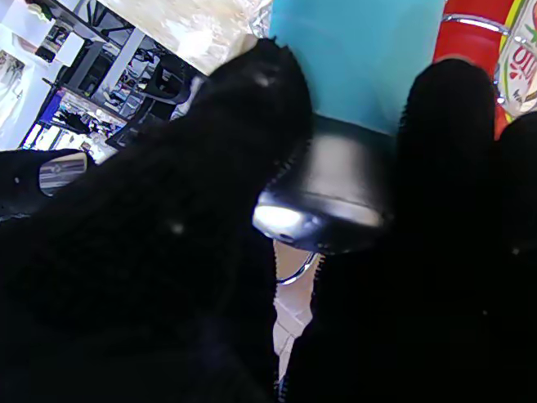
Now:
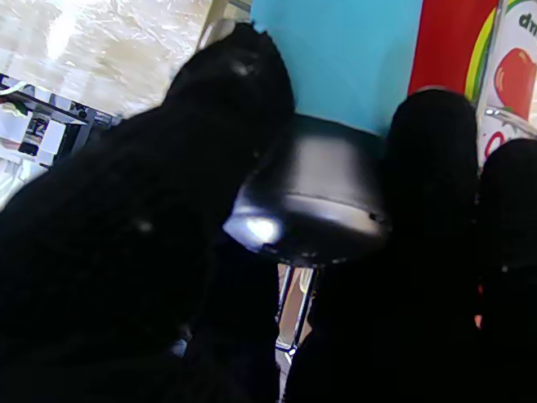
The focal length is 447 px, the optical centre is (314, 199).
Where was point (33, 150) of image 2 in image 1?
[49, 56]
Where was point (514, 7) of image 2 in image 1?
out of view
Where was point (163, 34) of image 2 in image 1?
out of view
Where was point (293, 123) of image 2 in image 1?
moved
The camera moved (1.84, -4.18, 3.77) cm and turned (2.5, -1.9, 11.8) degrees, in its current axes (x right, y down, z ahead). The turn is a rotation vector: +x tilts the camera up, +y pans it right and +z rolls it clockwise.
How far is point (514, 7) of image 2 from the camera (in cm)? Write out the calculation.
In image 1: out of view, so can't triangulate
Depth ≈ 13.1 cm
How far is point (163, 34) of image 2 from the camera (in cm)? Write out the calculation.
In image 1: out of view, so can't triangulate
Depth ≈ 30.8 cm
